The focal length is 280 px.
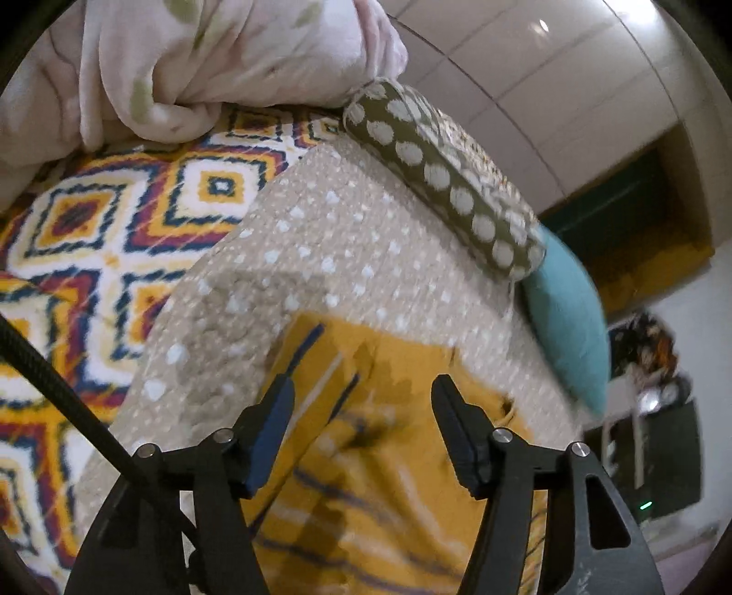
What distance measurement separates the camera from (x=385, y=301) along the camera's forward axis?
0.930 ft

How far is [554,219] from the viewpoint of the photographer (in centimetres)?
242.6

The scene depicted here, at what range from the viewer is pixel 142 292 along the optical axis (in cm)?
14.8

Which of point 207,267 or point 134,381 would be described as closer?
point 134,381

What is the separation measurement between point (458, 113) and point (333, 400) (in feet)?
6.425

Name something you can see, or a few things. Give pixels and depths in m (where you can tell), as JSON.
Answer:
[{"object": "teal pillow", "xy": [567, 316], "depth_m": 0.405}, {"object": "small mustard-yellow sweater", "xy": [366, 458], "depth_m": 0.155}, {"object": "pink floral duvet", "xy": [192, 60]}, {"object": "beige dotted bedspread", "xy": [330, 256], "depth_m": 0.264}, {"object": "olive spotted bolster", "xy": [439, 179], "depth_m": 0.371}, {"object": "bright diamond-patterned blanket", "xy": [92, 238]}]

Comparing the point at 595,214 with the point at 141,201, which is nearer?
the point at 141,201

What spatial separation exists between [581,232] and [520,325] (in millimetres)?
3010

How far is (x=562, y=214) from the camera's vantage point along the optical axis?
2.357 m

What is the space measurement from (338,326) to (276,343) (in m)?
0.051

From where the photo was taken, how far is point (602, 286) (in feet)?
6.857

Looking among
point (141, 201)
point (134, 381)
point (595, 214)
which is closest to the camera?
point (134, 381)

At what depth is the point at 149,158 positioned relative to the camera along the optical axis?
0.180m

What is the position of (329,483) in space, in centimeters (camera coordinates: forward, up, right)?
(13.8, -10.1, -2.0)

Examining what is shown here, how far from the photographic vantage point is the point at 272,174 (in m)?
0.270

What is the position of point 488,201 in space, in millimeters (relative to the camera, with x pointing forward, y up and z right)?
(381, 162, 191)

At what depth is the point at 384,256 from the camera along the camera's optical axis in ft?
1.024

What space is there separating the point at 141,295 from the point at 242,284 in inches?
3.08
